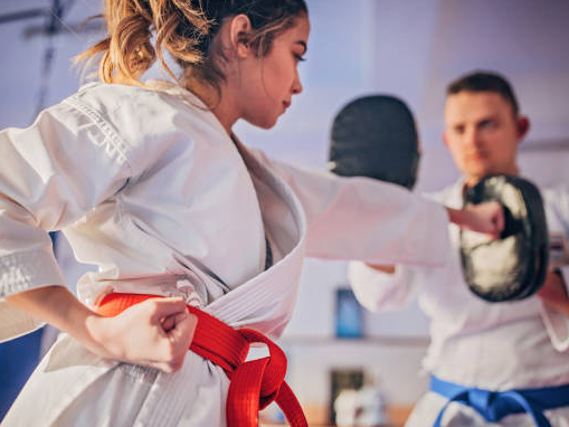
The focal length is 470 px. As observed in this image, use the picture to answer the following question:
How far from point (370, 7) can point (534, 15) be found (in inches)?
27.9

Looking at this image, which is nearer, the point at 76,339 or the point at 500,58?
the point at 76,339

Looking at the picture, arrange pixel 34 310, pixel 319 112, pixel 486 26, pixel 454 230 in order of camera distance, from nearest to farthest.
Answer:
pixel 34 310 < pixel 454 230 < pixel 486 26 < pixel 319 112

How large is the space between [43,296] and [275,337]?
0.33 metres

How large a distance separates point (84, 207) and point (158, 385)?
210mm

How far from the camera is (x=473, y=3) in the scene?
2.13 m

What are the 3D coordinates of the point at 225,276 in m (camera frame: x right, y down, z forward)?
(-0.08, 0.08, 0.61)

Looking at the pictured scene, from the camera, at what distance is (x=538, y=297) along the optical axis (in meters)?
1.21

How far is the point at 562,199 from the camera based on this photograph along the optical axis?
56.1 inches

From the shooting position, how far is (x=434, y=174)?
336 centimetres

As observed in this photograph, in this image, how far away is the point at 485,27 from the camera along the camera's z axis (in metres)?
2.32

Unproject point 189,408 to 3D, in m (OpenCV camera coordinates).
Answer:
(-0.10, 0.21, 0.51)

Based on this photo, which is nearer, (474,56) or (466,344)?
(466,344)

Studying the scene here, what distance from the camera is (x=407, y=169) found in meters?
1.07

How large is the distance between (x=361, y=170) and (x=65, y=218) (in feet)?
2.28

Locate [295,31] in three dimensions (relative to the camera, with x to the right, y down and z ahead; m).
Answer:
(0.02, -0.28, 0.73)

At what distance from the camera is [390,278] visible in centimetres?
131

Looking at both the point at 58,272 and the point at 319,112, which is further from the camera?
the point at 319,112

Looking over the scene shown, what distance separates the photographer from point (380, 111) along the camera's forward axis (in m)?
1.06

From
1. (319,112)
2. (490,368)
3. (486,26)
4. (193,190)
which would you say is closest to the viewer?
(193,190)

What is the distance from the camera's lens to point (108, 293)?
1.86 ft

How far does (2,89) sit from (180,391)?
0.78 m

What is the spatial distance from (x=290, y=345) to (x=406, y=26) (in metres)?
2.16
